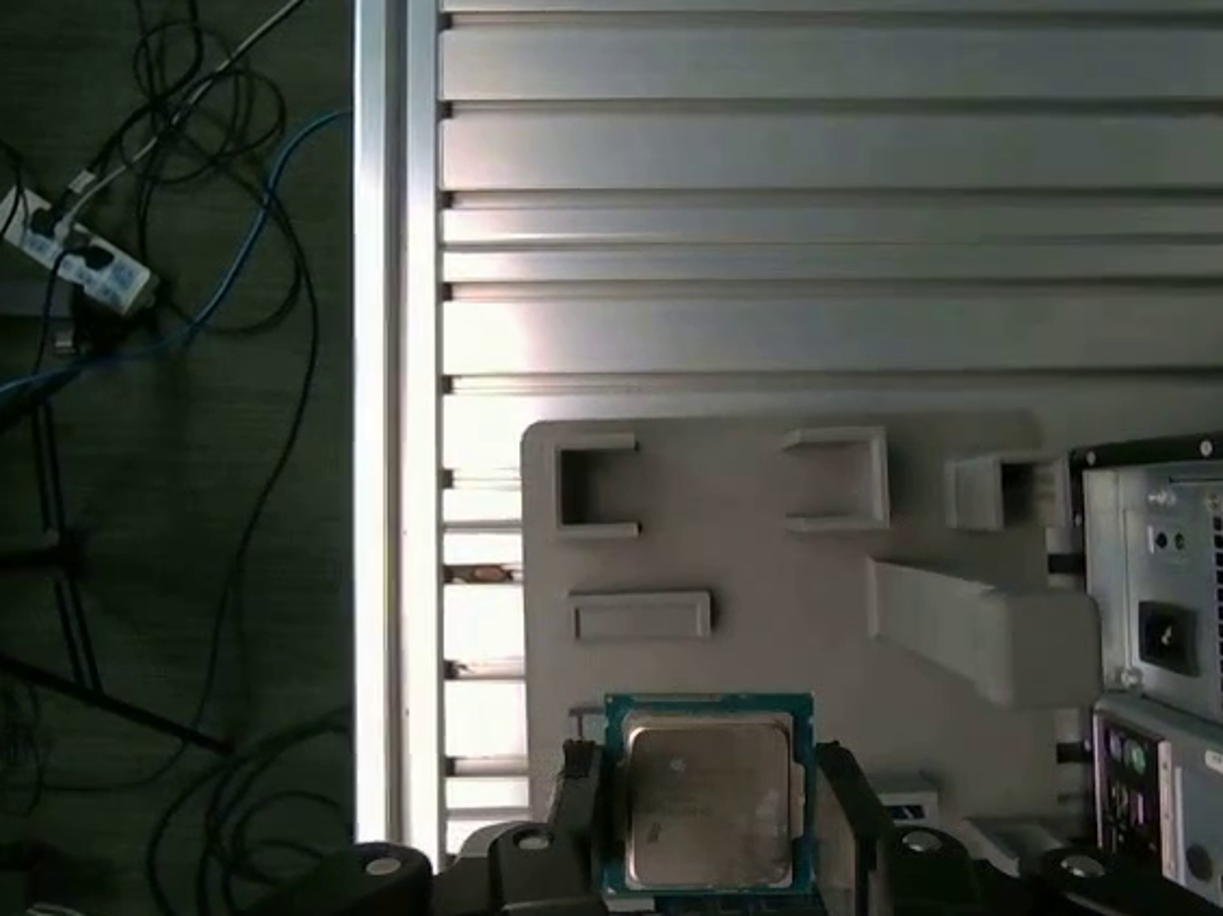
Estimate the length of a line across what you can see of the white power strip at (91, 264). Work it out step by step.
Physical span ≈ 24.0 cm
Endpoints: (0, 205), (149, 302)
Span in the image = sqrt((149 - 0)^2 + (302 - 205)^2) = 178 px
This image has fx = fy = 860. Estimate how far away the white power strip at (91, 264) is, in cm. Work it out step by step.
Distance from the camera = focal length * physical span / span in the image = 860 * 24.0 / 178 = 116.0 cm
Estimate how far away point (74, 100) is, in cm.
121.2
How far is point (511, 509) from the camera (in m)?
0.36
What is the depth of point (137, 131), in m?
1.21
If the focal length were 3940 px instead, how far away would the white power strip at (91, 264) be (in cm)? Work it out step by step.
Distance from the camera = focal length * physical span / span in the image = 3940 * 24.0 / 178 = 531.2 cm
